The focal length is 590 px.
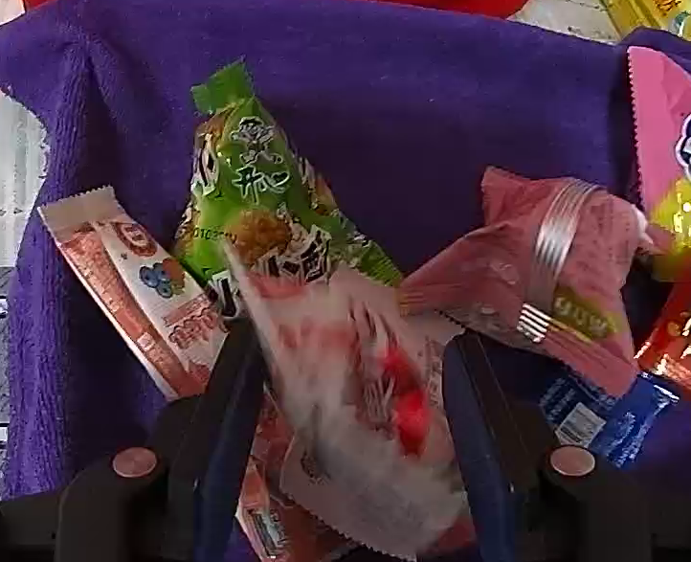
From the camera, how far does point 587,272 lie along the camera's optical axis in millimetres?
154

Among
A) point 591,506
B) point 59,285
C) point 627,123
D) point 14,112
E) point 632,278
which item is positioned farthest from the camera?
point 627,123

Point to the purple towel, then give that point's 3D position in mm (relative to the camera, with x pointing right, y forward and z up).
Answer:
[381,101], at (14, 220, 69)

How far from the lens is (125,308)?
0.436 feet

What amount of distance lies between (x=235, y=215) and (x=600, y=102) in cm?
19.2

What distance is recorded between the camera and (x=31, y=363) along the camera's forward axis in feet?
0.423

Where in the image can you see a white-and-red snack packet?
(362,388)

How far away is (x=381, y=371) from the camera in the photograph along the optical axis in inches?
5.77

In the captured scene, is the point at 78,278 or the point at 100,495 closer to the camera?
the point at 100,495

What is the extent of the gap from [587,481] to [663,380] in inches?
6.12

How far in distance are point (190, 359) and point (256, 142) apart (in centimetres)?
5.5

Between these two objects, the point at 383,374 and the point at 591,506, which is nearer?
the point at 591,506

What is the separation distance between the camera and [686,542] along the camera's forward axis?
2.69 inches

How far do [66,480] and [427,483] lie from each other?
0.087 metres

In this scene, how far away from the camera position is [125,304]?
13.3cm

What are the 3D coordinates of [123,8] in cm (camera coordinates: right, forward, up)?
(-7.5, 17.2, 8.9)

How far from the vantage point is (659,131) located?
210mm

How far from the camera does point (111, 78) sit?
6.59 inches

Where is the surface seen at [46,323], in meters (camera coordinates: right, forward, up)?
(-0.072, 0.130, -0.012)
